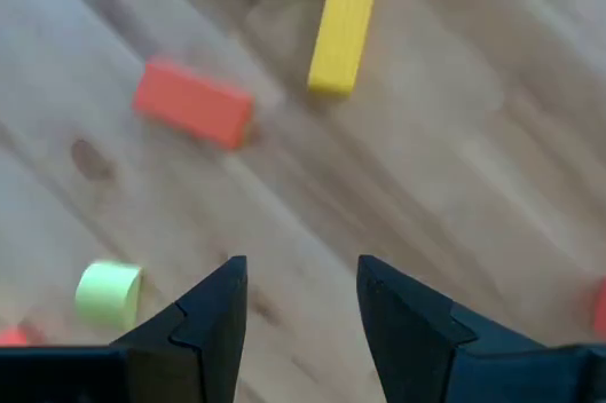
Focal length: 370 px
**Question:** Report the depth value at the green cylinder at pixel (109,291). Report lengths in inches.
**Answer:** 8.1 inches

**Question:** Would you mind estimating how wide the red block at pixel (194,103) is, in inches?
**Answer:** 1.2 inches

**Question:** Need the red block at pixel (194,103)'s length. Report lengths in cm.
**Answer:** 6.3 centimetres

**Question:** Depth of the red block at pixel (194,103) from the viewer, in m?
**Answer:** 0.201 metres

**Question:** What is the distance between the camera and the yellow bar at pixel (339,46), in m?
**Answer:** 0.194 metres

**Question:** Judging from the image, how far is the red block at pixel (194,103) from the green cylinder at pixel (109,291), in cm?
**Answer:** 11.4 centimetres

